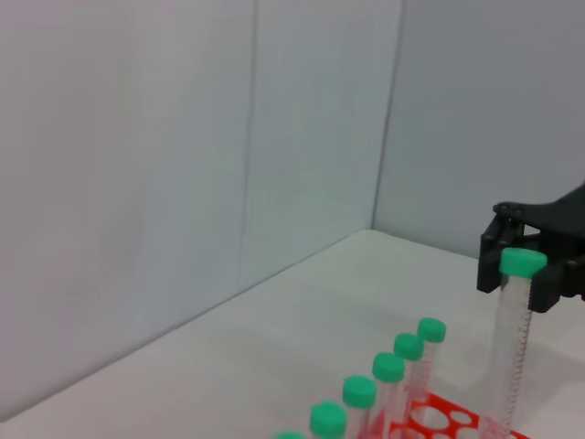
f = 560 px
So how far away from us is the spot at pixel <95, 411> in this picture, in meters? It's about 0.471 m away.
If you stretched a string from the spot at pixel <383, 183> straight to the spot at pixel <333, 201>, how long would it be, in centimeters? Roughly 17.5 cm.
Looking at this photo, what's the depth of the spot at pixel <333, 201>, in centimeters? About 86.7 cm.
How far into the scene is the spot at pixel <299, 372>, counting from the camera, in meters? The spot at pixel <299, 372> sits about 0.559 m away.
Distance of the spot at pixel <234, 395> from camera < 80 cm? yep
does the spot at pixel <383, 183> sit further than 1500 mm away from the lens nope
